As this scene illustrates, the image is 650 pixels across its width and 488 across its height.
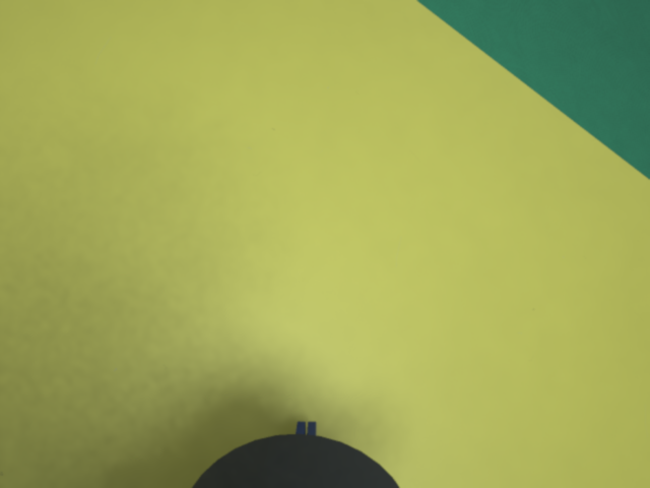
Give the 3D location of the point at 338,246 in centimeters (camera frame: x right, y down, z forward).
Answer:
(0.7, 0.1, 19.9)

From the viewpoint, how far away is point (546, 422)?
0.207m

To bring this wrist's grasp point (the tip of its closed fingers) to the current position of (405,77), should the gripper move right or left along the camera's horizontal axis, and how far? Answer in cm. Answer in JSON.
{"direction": "right", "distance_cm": 5.9}

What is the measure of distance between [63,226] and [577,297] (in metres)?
0.278

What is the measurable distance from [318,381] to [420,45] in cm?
22.3

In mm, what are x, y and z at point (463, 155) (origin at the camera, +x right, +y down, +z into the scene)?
(87, -56, 244)

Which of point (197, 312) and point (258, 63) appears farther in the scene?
point (258, 63)

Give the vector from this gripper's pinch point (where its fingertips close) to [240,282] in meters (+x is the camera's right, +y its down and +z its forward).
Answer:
(-0.031, -0.061, 0.015)

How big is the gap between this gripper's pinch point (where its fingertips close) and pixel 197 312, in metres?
0.069

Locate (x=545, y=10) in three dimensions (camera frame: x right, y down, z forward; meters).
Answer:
(0.939, -0.991, 1.656)

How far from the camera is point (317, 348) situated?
0.593 feet

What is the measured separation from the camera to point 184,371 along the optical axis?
16.1 cm

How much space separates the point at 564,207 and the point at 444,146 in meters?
0.094

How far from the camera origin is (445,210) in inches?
8.94

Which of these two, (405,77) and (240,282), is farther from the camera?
(405,77)

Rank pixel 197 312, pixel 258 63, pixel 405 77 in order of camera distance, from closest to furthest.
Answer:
pixel 197 312 → pixel 258 63 → pixel 405 77

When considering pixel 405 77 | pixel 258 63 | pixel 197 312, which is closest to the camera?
pixel 197 312

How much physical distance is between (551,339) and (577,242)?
0.233ft

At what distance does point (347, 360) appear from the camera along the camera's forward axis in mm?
184

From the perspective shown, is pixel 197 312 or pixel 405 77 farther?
pixel 405 77

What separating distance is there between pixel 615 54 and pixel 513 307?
2.103 m

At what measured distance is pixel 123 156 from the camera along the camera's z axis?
0.179 m

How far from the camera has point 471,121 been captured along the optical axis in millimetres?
255

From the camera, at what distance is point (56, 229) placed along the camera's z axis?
0.530ft

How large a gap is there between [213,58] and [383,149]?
10.5 cm

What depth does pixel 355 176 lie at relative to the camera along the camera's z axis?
21.5 cm
